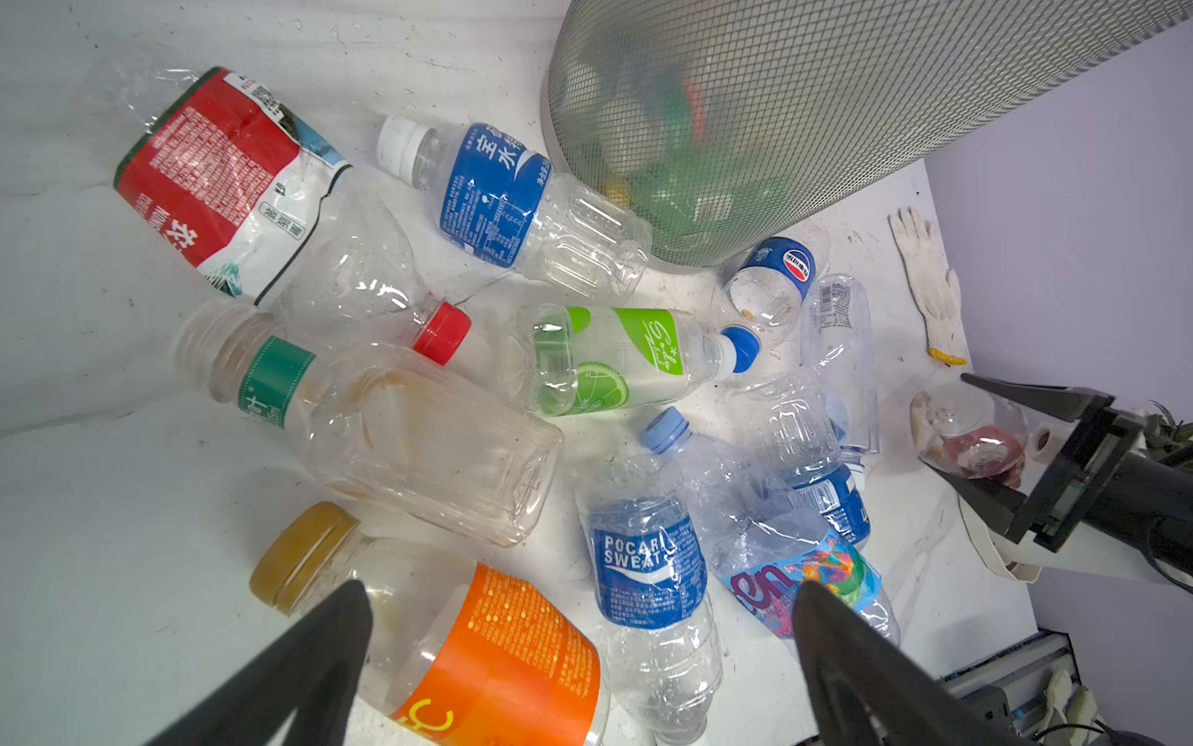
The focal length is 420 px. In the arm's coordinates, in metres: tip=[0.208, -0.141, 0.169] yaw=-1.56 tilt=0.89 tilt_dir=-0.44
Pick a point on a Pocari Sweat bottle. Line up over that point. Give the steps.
Pocari Sweat bottle: pixel (644, 545)
Where the gripper would land: (459, 560)
Gap right in the image ≈ 0.088 m
Gap up in the image ≈ 0.003 m
Image right, in the arm's axes = (cos(yaw), sin(yaw)) = (cos(-1.56), sin(-1.56)) = (0.011, -1.000)
Image up, in the arm's axes = (-sin(yaw), cos(yaw)) = (1.000, 0.011)
Move = gap right · image right + gap up · image up = 0.088 · (0.011, -1.000) + 0.003 · (1.000, 0.011) = (0.004, -0.088) m
Goal = tip + move = (0.208, -0.141) + (0.004, -0.088) = (0.212, -0.229) m
Distance to move = √(0.004² + (-0.088)²) = 0.088 m
Already lined up (within 0.02 m)? 0.088 ≥ 0.02, so no
